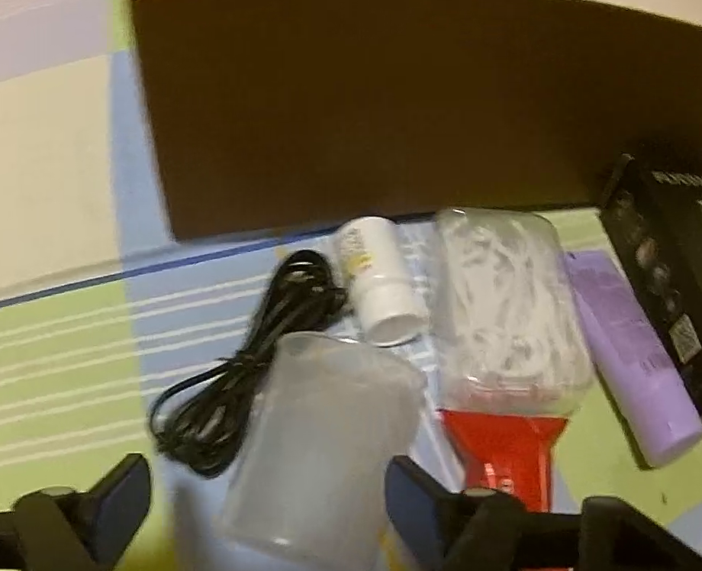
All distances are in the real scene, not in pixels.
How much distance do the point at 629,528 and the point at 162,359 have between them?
0.589ft

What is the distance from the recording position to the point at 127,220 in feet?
0.812

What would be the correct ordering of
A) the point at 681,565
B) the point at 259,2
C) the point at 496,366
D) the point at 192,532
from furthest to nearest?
1. the point at 496,366
2. the point at 192,532
3. the point at 259,2
4. the point at 681,565

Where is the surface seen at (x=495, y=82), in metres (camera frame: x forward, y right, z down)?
(0.202, 0.056, -0.077)

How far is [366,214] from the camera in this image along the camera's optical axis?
25.5 centimetres

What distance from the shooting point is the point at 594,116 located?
0.753 ft

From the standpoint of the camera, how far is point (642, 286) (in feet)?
0.835

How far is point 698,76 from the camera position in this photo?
0.217 metres

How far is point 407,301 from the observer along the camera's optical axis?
0.214 meters

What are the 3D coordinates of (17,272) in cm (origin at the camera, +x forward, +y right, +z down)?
(22.4, -14.8, -0.8)

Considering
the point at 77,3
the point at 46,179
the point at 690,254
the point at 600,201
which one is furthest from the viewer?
the point at 77,3

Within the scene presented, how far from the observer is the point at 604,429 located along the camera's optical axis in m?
0.219

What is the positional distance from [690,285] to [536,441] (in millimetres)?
108

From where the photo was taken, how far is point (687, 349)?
0.726 feet

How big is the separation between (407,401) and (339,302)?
0.151 feet

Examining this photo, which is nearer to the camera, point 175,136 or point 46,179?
point 175,136

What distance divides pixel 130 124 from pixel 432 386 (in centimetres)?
20.6

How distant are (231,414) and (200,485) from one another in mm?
28

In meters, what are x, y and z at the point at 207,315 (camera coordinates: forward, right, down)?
(0.226, -0.058, 0.012)

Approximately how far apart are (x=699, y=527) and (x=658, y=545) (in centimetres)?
17.0

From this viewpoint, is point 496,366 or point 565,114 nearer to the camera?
point 496,366

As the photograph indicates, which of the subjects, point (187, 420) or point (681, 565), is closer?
point (681, 565)

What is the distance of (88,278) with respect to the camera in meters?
0.228
